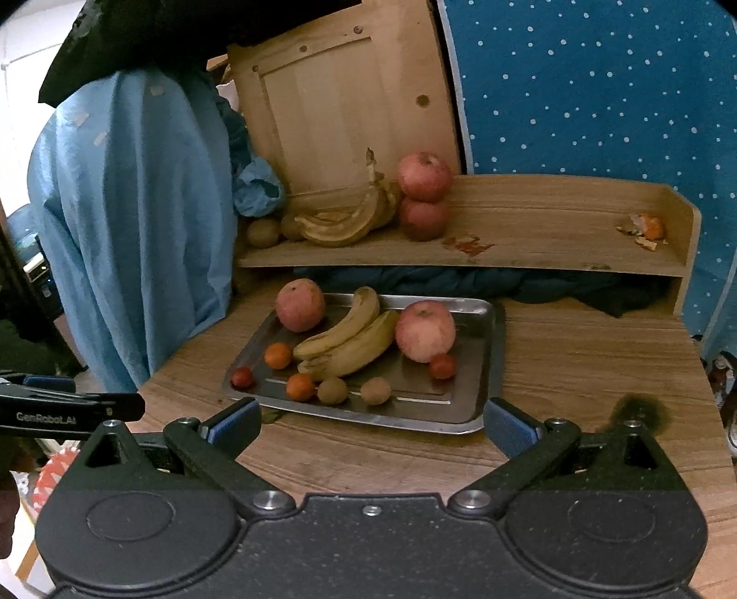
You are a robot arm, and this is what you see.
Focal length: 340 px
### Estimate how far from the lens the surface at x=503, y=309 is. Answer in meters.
0.383

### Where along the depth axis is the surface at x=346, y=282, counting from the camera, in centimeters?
47.9

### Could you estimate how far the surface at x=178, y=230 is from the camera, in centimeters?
46.1

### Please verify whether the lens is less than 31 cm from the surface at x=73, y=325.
No.

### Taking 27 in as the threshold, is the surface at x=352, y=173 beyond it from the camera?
No.

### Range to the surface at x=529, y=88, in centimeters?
33.9

